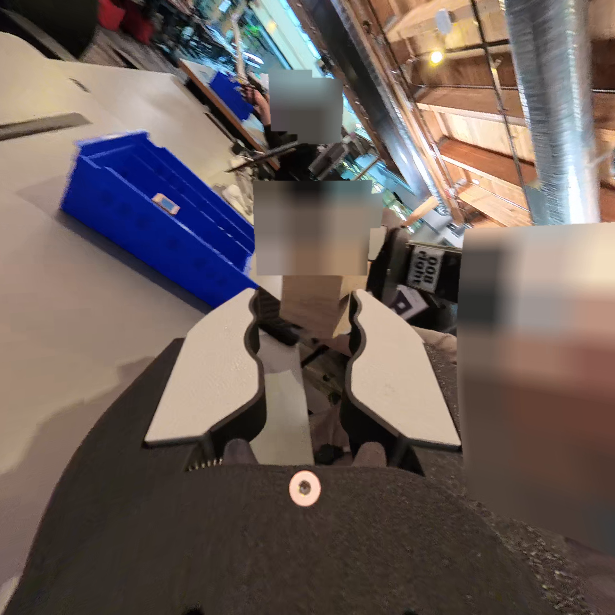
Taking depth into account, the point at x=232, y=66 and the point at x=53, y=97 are 571 cm apart.
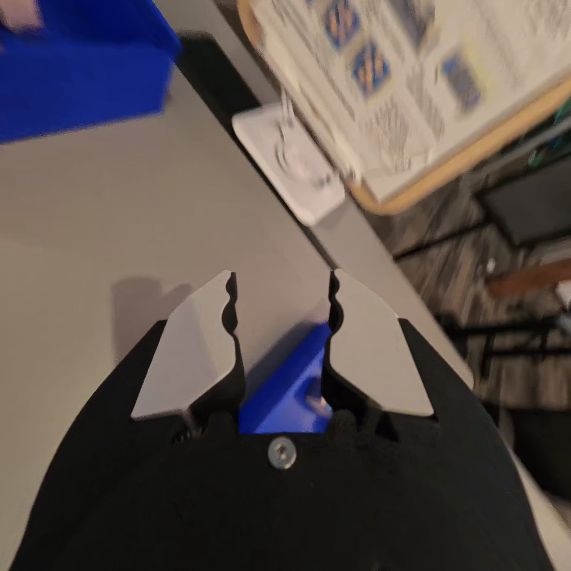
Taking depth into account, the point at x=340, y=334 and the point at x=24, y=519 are 31 cm apart.
